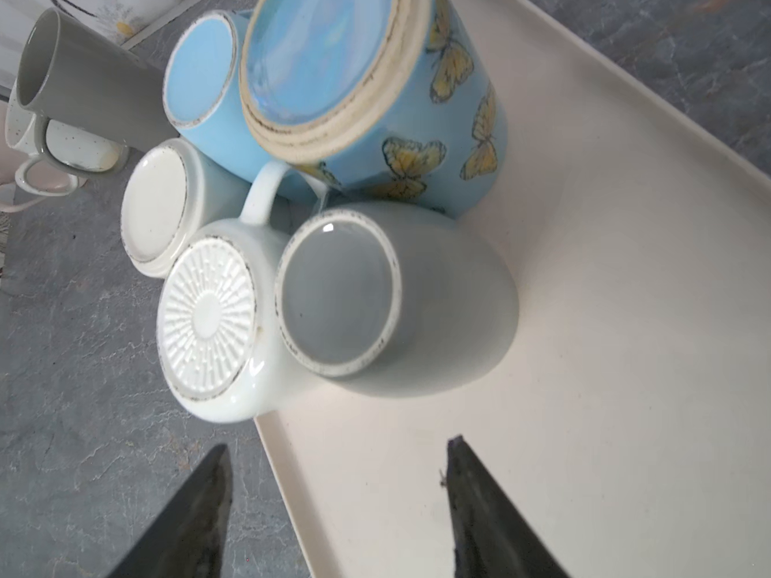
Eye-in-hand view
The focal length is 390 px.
(1) Calculate the end-effector-frame translation, excluding approach, that aligns the gripper with the tall grey mug. [millimetres] A rough figure will do.
Solution: 206 mm left, then 58 mm up
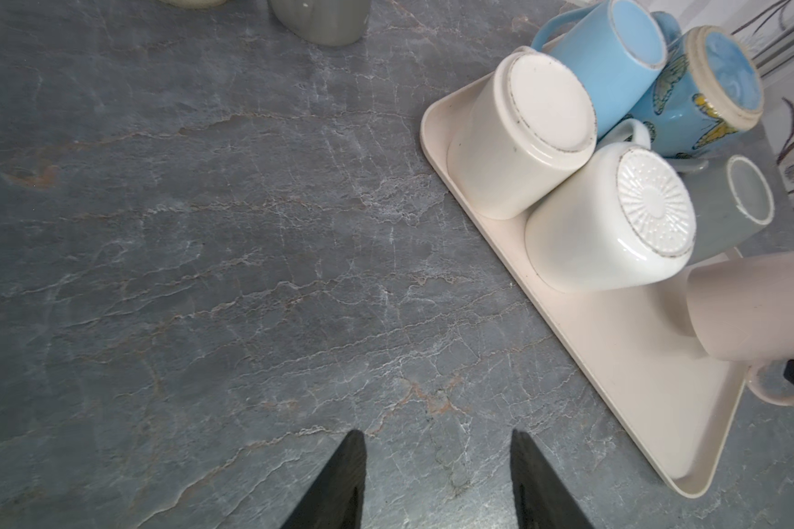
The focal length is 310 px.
(2) Calculate the end-effector-frame translation, excluding approach, that aligns the gripper with the mug near (523, 141). [millimetres] A rough figure will do.
Solution: 50 mm right, then 70 mm up
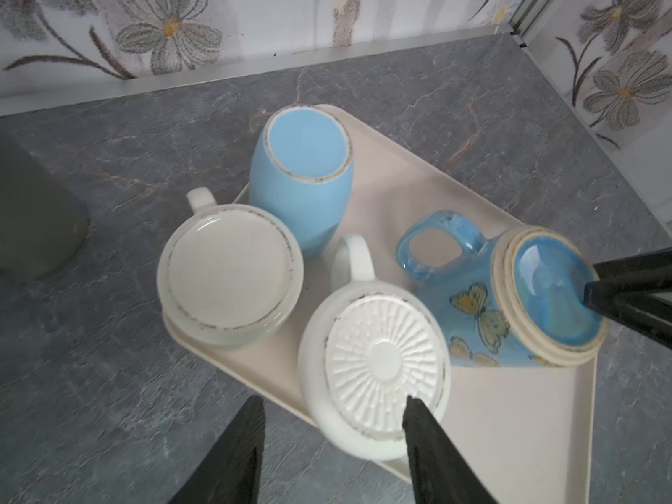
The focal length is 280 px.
(3) Calculate the end-effector-frame translation, excluding approach, that aligns the gripper with the beige tray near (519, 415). [millimetres] A rough figure will do.
Solution: 169 mm right, then 155 mm down
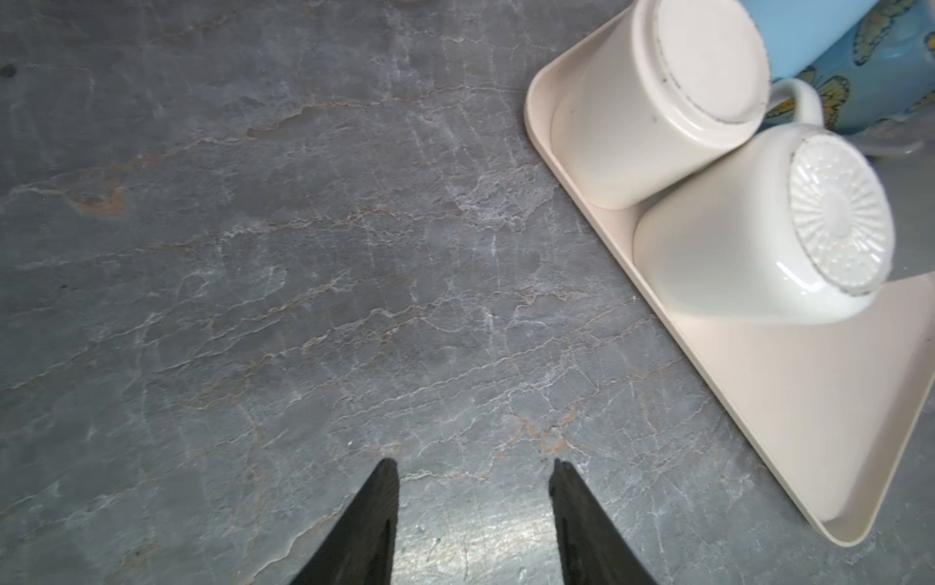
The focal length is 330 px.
(4) Calculate the end-effector-frame translation, excluding approach, that aligns the gripper with the mug near (663, 102). [millimetres] A rough figure will do.
Solution: 81 mm right, then 92 mm up
